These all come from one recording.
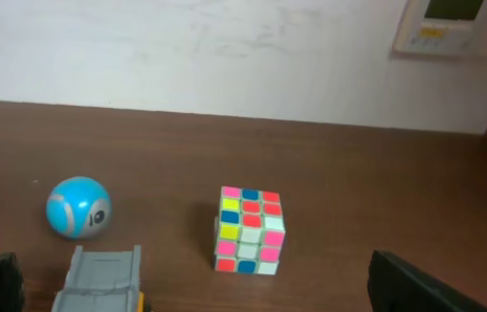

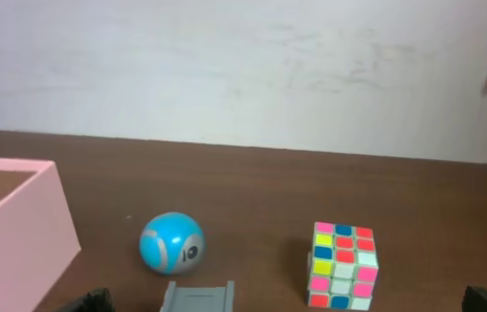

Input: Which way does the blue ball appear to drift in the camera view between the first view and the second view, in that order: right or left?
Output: Right.
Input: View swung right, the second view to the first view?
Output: Yes.
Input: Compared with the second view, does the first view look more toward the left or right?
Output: Right.
